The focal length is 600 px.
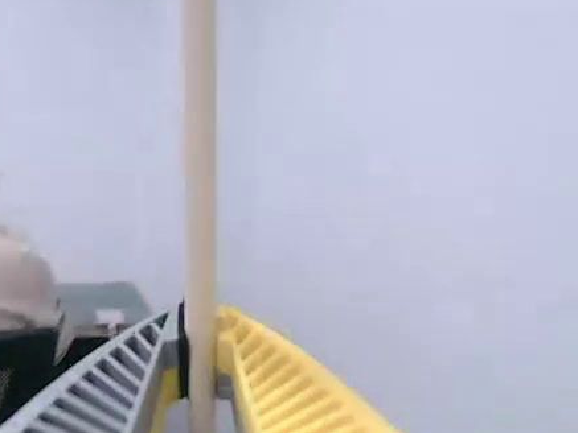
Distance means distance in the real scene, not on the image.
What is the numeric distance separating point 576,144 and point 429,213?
26.8 cm

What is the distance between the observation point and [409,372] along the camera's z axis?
106.0 centimetres

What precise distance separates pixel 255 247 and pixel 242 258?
0.264ft

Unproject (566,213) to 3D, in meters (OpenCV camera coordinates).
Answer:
(0.349, -0.004, 0.806)

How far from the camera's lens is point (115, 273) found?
1.678 m

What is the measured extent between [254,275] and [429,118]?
0.684 m

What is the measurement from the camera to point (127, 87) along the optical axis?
1.638 metres

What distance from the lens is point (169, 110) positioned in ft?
5.430

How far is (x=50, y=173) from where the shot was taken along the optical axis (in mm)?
1613

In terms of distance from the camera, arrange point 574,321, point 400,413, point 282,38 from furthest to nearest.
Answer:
point 282,38 > point 400,413 > point 574,321

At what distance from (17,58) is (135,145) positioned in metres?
0.389

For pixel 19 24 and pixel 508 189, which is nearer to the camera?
pixel 508 189

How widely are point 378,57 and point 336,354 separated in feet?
1.935

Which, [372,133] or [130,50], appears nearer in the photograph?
[372,133]

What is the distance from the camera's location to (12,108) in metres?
1.571

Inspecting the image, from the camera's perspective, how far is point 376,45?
1.123 m

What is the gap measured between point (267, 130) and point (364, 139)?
1.212 feet

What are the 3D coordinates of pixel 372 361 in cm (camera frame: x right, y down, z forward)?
(15.4, 27.0, 114.7)

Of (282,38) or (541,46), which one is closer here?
(541,46)

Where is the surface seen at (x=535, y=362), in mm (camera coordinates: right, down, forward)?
(327, 195, 849)

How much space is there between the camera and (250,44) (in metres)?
1.526

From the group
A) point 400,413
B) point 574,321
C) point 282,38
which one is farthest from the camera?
point 282,38

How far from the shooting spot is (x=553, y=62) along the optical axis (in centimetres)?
81.6
